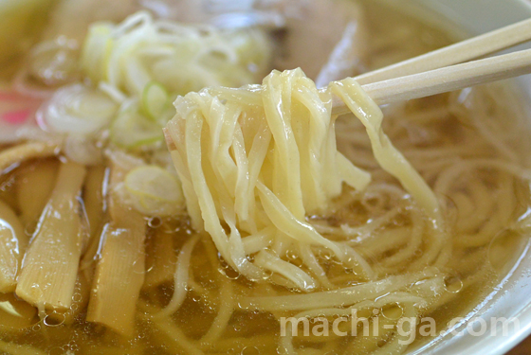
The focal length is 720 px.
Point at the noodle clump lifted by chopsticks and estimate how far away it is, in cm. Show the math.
Location: (278, 173)
Edges: (166, 130), (441, 234)
Span in the image = sqrt((441 - 166)^2 + (234 - 130)^2) = 294 px
Physical span: about 7.1 cm
Depth = focal length * physical span / span in the image = 720 * 7.1 / 294 = 17.4 cm
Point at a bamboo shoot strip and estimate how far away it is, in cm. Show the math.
Location: (119, 262)
Edges: (115, 330), (126, 156)
Span in the image = sqrt((126 - 115)^2 + (330 - 156)^2) = 174 px
Physical span: about 4.4 cm
Depth = focal length * physical span / span in the image = 720 * 4.4 / 174 = 18.2 cm
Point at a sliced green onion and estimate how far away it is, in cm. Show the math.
Location: (78, 110)
Edges: (41, 113), (117, 107)
Span in the image = sqrt((117 - 41)^2 + (113 - 107)^2) = 76 px
Physical span: about 2.5 cm
Depth = focal length * physical span / span in the image = 720 * 2.5 / 76 = 23.7 cm
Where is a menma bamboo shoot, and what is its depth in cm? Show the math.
Location: (56, 246)
Edges: (43, 305), (73, 163)
Span in the image = sqrt((73 - 43)^2 + (305 - 163)^2) = 145 px
Physical span: about 3.7 cm
Depth = focal length * physical span / span in the image = 720 * 3.7 / 145 = 18.4 cm
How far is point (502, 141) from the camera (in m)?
0.213
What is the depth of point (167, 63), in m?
0.236
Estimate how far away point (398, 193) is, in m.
0.200
